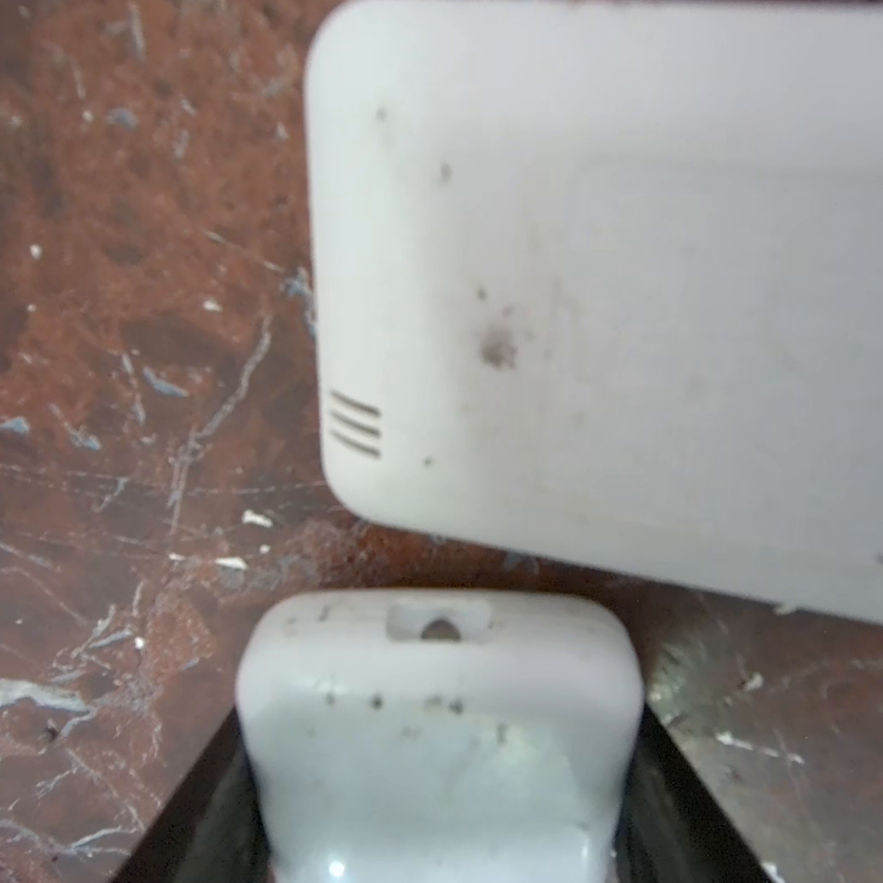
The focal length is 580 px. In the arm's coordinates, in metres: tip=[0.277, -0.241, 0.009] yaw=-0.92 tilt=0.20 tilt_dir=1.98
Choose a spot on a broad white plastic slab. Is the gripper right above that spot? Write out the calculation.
Broad white plastic slab: at (440, 758)
Where the gripper would land: (447, 735)
Offset right in the picture ~ 0.002 m
Offset up in the picture ~ 0.015 m (as if seen from straight overhead; perspective puts the point's pixel below the landing spot)
Picture right, in the arm's axes = (cos(yaw), sin(yaw)) = (cos(-0.92), sin(-0.92)) = (0.606, -0.796)
Picture up, in the arm's axes = (-sin(yaw), cos(yaw)) = (0.796, 0.606)
Move = offset right * picture right + offset up * picture up = 0.002 * (0.606, -0.796) + 0.015 * (0.796, 0.606) = (0.013, 0.007) m
Goal = tip + move = (0.277, -0.241) + (0.013, 0.007) = (0.290, -0.234) m
Length of the move = sqrt(0.013**2 + 0.007**2) = 0.015 m
Lined up (within 0.02 m)? 0.015 < 0.02, so yes
